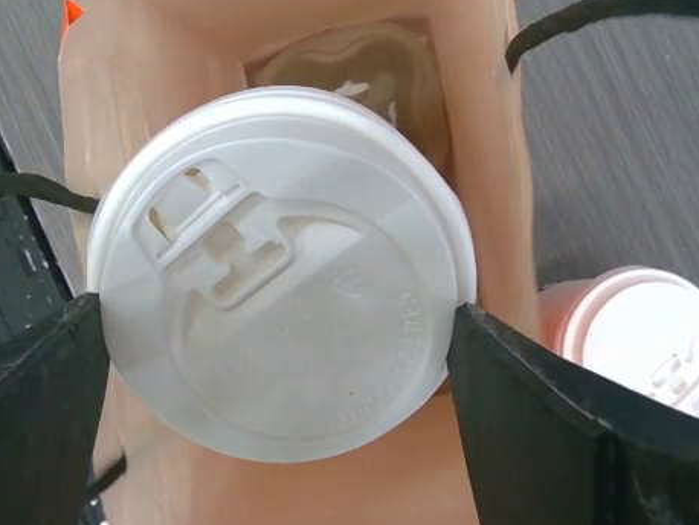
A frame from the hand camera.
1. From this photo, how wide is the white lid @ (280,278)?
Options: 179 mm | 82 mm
82 mm
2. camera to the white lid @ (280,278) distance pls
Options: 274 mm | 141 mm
141 mm
